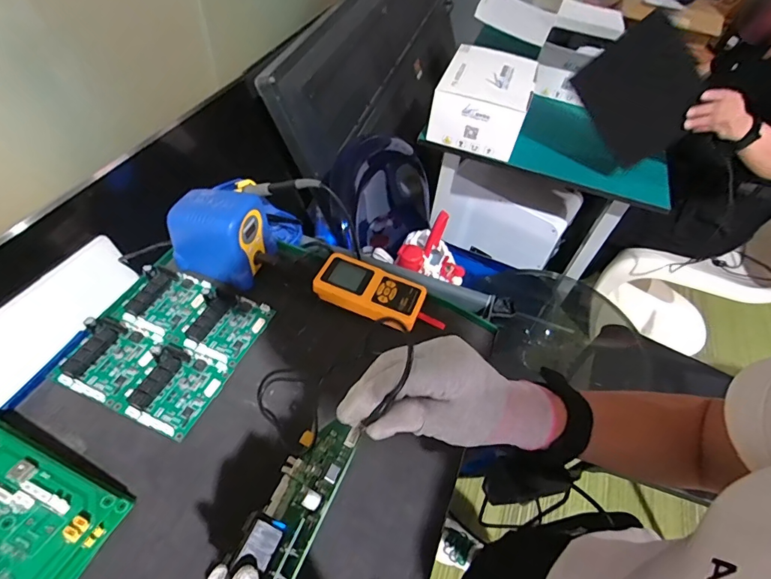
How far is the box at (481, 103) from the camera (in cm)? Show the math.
Edges: (494, 50), (466, 152)
Real size ~ 25.5 cm
Apparent size = sqrt((494 - 466)**2 + (152 - 50)**2) = 106 px
Focal length ~ 430 px
Distance = focal length * real size / apparent size = 430 * 25.5 / 106 = 103.4 cm
